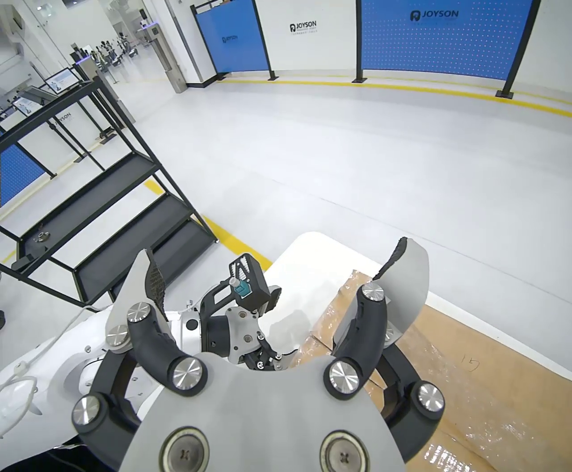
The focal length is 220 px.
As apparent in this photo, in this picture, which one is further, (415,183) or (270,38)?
(270,38)

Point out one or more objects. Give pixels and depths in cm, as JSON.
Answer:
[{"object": "black metal shelf rack", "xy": [89, 200], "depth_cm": 94.8}]

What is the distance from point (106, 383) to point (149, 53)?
196.90 inches

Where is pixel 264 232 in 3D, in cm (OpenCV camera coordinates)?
(-8.8, 1.6, 144.6)

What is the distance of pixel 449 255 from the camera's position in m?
1.042

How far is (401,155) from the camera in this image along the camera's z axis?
154.8 cm

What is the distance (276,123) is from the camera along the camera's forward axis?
2.278 m

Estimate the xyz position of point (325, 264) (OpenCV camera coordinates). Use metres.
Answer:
(0.112, 0.082, 0.508)

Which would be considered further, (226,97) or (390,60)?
(226,97)

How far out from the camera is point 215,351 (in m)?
0.277

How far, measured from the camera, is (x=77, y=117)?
2857 millimetres

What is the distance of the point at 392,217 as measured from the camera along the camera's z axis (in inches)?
49.58

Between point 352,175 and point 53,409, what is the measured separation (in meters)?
1.668

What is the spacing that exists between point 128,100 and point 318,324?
15.732 ft

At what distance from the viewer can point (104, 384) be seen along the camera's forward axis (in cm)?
6.6

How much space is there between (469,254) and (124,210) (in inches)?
103.75

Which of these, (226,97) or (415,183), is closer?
(415,183)

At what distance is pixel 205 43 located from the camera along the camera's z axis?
3.216 meters
